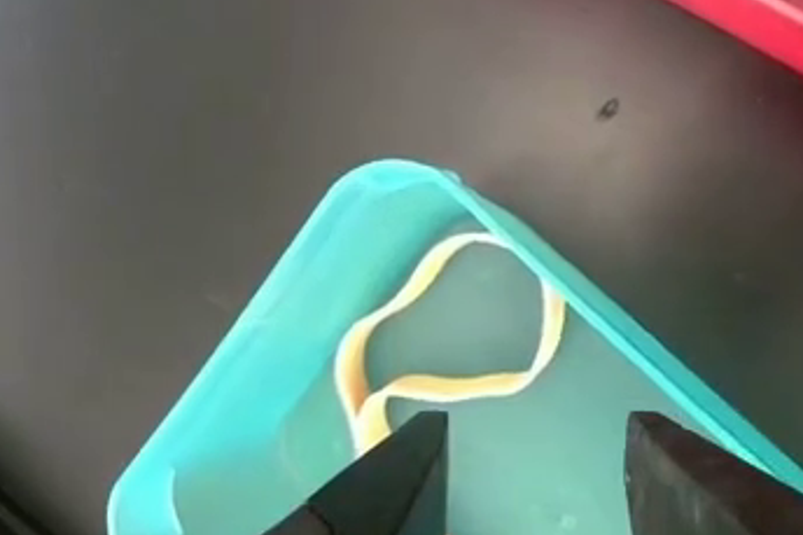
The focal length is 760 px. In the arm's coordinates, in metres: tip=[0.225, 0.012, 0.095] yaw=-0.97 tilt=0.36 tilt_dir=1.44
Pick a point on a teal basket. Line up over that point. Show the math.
Teal basket: pixel (253, 449)
Going straight down, the gripper lands at: (586, 343)
Gap right in the picture ~ -0.099 m
Gap up in the picture ~ -0.035 m
Picture right, in the arm's axes = (cos(yaw), sin(yaw)) = (cos(-0.97), sin(-0.97)) = (0.565, -0.825)
Picture up, in the arm's axes = (-sin(yaw), cos(yaw)) = (0.825, 0.565)
Move = gap right * picture right + gap up * picture up = -0.099 * (0.565, -0.825) + (-0.035) * (0.825, 0.565) = (-0.085, 0.062) m
New position = tip + move = (0.225, 0.012) + (-0.085, 0.062) = (0.140, 0.074) m
Distance to move = sqrt((-0.085)**2 + 0.062**2) = 0.105 m
Lined up before the move (within 0.02 m)? 0.105 >= 0.02, so no
